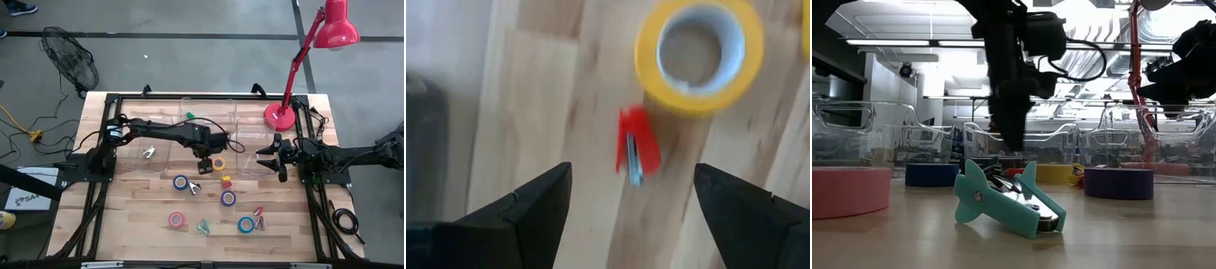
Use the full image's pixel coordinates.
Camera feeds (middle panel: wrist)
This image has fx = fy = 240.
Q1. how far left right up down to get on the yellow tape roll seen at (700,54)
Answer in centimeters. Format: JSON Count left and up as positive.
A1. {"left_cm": -4.1, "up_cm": 5.3}

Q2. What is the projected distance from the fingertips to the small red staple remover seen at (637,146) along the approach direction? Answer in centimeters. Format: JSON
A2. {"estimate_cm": 3.4}

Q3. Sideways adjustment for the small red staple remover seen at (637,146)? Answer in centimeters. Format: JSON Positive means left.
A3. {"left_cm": -0.4}

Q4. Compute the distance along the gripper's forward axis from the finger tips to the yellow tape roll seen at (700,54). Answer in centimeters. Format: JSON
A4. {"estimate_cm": 5.3}

